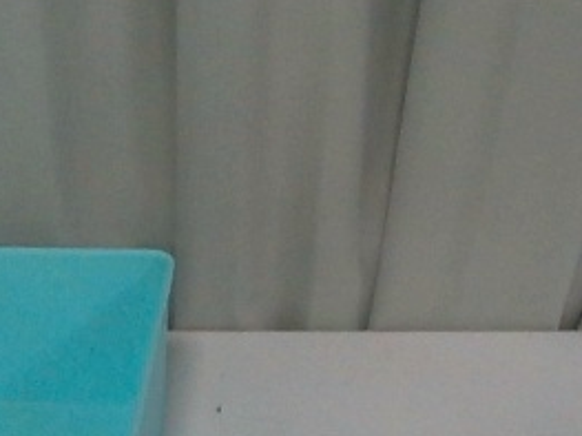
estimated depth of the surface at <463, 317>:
59.5 centimeters.
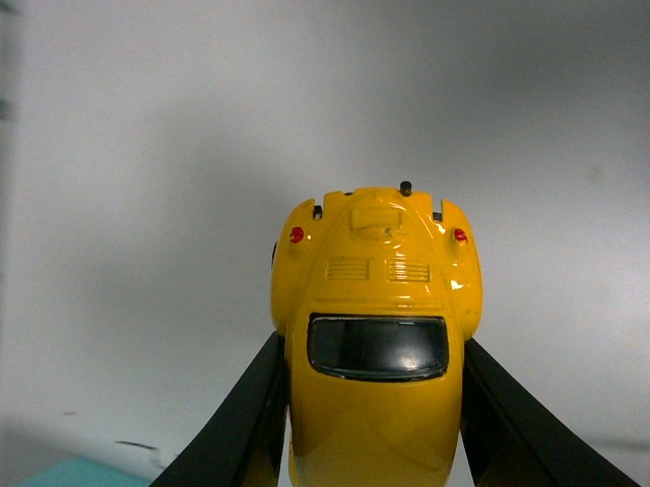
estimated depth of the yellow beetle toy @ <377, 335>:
7.5 centimeters.
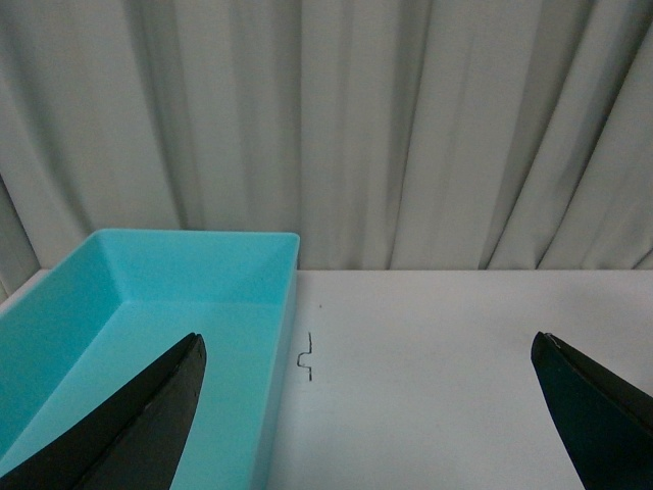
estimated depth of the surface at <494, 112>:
45.3 centimeters.
